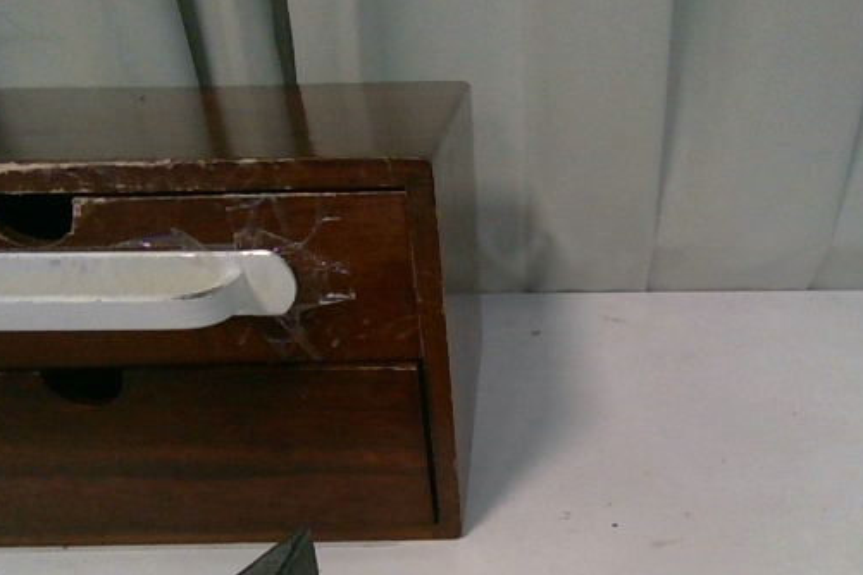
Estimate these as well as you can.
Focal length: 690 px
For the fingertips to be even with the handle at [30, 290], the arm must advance 20.2 centimetres.
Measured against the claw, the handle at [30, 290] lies left.
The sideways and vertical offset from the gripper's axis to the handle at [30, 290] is 22.6 centimetres left and 4.0 centimetres down.
